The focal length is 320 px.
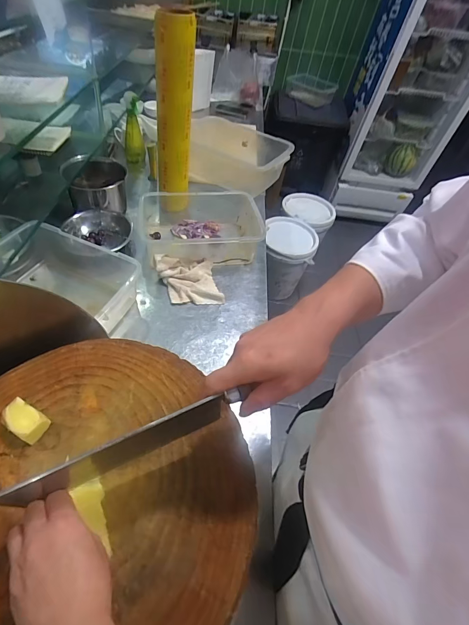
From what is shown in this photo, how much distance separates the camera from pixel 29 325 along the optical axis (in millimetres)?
482

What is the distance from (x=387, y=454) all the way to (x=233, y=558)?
9.37 inches

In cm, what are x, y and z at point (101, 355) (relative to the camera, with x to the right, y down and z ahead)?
(-21.5, 6.6, 48.7)

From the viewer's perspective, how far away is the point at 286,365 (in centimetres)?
31.0

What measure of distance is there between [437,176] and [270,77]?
1.22m

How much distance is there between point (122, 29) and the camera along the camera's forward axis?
1055mm

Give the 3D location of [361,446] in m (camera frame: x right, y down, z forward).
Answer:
(0.096, 0.104, 0.270)

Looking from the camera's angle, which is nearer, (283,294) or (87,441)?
(87,441)

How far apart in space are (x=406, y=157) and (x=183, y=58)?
181.9 centimetres

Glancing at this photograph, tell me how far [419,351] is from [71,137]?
1.01 m

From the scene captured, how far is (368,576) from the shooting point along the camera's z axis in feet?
0.75

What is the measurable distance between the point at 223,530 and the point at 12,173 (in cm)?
103.3

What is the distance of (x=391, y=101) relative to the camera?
1832mm

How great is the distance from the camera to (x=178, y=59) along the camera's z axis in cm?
63.9

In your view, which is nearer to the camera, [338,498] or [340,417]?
[338,498]

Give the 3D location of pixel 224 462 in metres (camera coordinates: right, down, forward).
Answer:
(-0.018, 0.197, 0.434)

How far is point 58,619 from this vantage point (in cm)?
24.6

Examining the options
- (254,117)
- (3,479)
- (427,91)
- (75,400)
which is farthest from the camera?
(427,91)

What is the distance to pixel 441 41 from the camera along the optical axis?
1.64 meters

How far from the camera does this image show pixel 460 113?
1.85 meters

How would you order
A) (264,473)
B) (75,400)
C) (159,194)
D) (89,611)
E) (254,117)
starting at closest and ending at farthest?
1. (89,611)
2. (75,400)
3. (264,473)
4. (159,194)
5. (254,117)

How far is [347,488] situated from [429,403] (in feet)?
0.30

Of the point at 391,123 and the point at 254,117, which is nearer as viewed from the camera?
the point at 254,117
